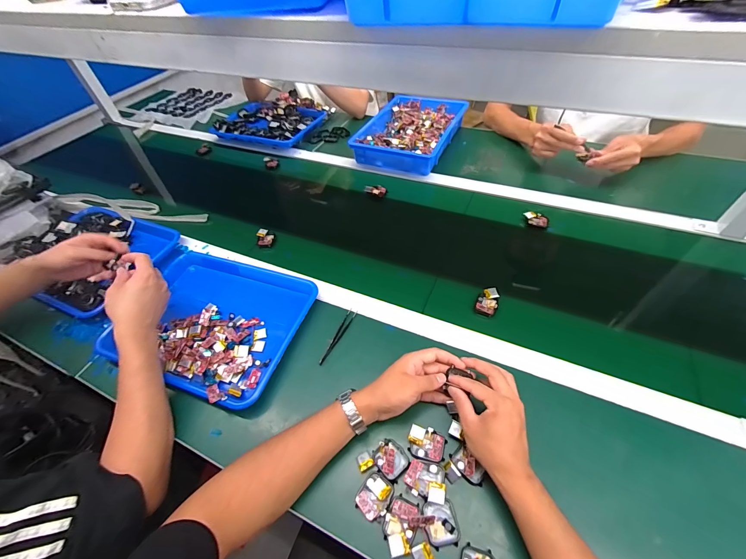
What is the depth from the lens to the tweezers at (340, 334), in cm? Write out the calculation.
Opposite edges: (353, 311), (319, 365)
Actual size across the line of sight ≈ 11.1 cm
Apparent size = √((353 − 319)² + (365 − 311)²) = 64 px
Focal length ≈ 320 px
Depth = focal length × actual size / apparent size = 320 × 11.1 / 64 = 55.5 cm
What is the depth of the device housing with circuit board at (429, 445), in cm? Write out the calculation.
Opposite edges: (429, 427), (429, 462)
Actual size across the line of sight ≈ 4.7 cm
Apparent size = 462 − 427 = 35 px
Depth = focal length × actual size / apparent size = 320 × 4.7 / 35 = 43.0 cm
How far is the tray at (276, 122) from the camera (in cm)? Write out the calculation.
Opposite edges: (211, 130), (327, 115)
Actual size across the line of sight ≈ 39.7 cm
Apparent size = √((327 − 211)² + (130 − 115)²) = 117 px
Depth = focal length × actual size / apparent size = 320 × 39.7 / 117 = 108.6 cm
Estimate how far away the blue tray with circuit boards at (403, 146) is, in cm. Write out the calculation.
Opposite edges: (351, 137), (453, 136)
Actual size across the line of sight ≈ 29.8 cm
Apparent size = √((453 − 351)² + (137 − 136)²) = 102 px
Depth = focal length × actual size / apparent size = 320 × 29.8 / 102 = 93.5 cm
